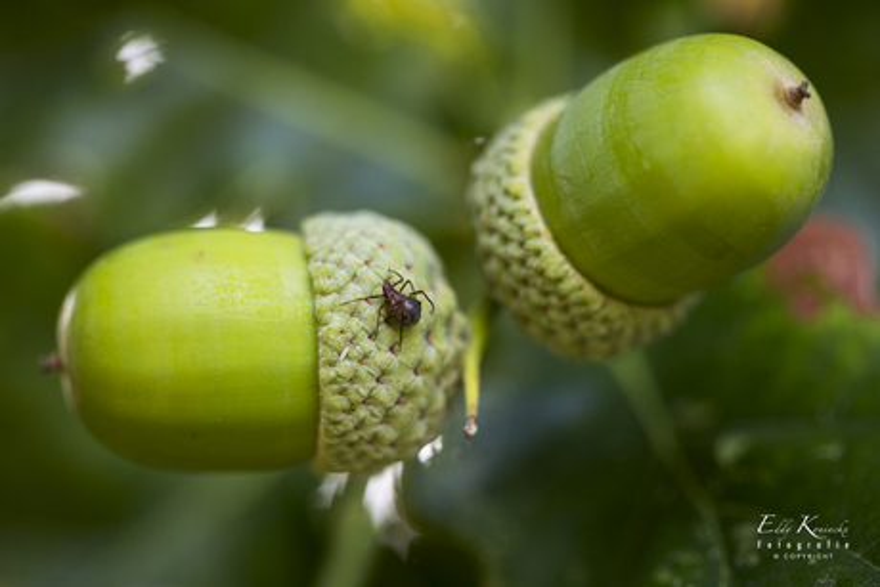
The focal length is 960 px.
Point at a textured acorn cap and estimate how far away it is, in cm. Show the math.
Location: (372, 356)
Endpoints: (370, 213), (387, 463)
Apparent size = √((387 − 370)² + (463 − 213)²) = 251 px
Real size ≈ 1.6 cm
Distance from the camera = focal length × real size / apparent size = 960 × 1.6 / 251 = 6.1 cm
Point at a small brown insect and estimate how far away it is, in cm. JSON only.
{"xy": [398, 303], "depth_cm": 5.9}
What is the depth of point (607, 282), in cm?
6.2
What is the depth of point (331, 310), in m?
0.060
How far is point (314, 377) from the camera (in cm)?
6.0
